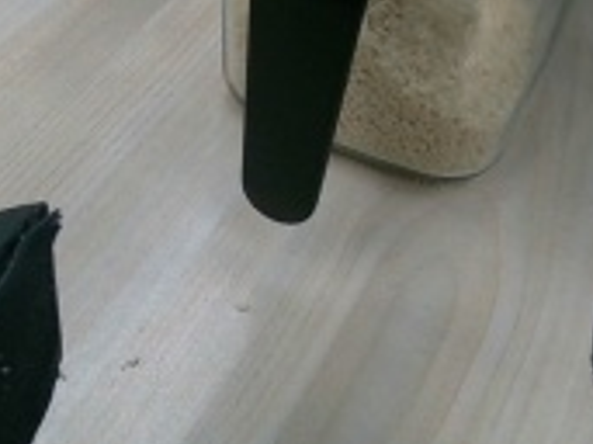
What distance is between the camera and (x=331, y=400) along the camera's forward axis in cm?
14.6

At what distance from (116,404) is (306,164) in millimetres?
58

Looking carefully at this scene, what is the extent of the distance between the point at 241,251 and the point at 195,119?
40 mm

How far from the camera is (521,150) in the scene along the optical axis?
186mm

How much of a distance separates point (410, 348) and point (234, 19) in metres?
0.081

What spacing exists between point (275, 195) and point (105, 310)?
0.044m

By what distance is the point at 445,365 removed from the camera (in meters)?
0.152

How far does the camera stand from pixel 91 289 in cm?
15.7

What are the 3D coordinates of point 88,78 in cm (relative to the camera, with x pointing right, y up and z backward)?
(-5.4, 3.7, -19.2)

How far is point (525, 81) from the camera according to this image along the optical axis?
0.157 meters

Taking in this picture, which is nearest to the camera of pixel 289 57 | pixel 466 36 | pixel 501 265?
pixel 289 57

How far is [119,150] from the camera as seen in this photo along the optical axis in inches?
7.02

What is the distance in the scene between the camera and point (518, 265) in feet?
0.548

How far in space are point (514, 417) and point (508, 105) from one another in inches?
2.50

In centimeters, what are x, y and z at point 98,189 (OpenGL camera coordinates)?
(-4.6, 0.8, -17.2)

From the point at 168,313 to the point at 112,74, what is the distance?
0.236 ft

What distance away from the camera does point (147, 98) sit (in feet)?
0.620

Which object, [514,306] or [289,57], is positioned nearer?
[289,57]

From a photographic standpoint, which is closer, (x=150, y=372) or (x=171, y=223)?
(x=150, y=372)

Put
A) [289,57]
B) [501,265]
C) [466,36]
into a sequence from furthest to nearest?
[501,265] → [466,36] → [289,57]

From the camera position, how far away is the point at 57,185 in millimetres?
171

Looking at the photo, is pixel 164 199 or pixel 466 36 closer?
pixel 466 36

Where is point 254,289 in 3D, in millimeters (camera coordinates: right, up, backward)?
(-9, -14, -159)
